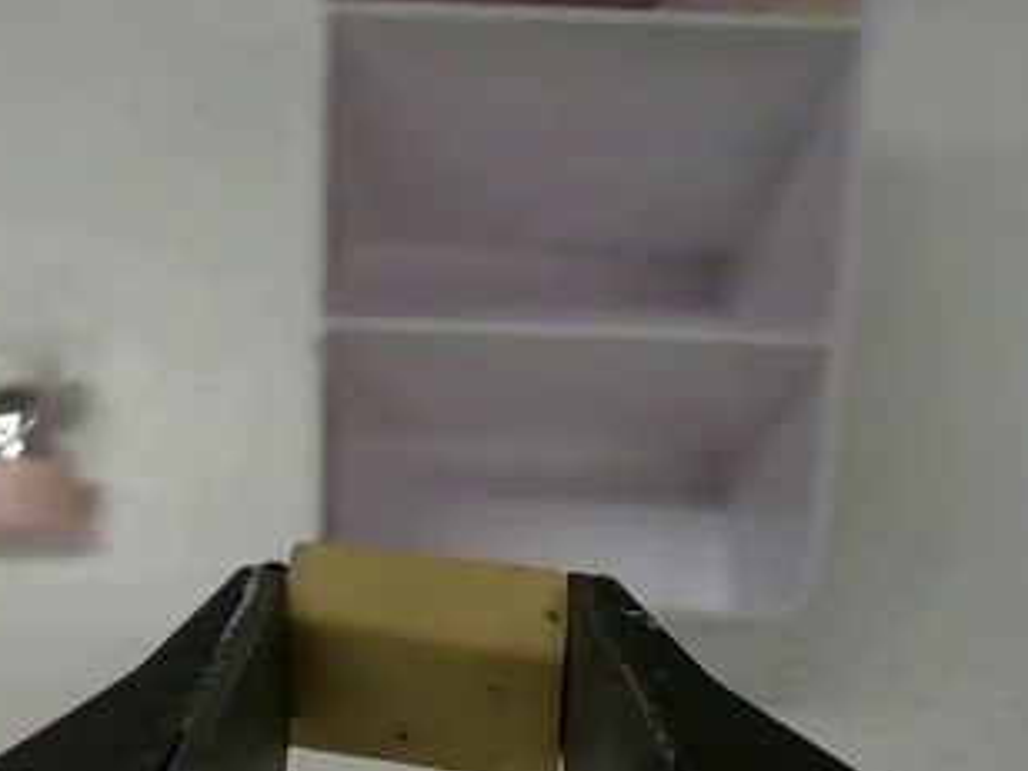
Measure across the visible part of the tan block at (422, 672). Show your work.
Real span ~ 2.4 cm
Endpoints: (413, 766), (434, 557)
Apparent span = sqrt((434 - 413)**2 + (766 - 557)**2) = 210 px
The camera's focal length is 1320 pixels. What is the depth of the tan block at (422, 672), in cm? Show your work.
Distance = focal length * real span / apparent span = 1320 * 2.4 / 210 = 15.1 cm
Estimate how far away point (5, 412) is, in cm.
30.7
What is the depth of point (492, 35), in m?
0.230
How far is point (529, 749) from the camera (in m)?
0.143
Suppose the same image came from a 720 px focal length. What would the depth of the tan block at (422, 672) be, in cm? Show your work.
Distance = focal length * real span / apparent span = 720 * 2.4 / 210 = 8.2 cm
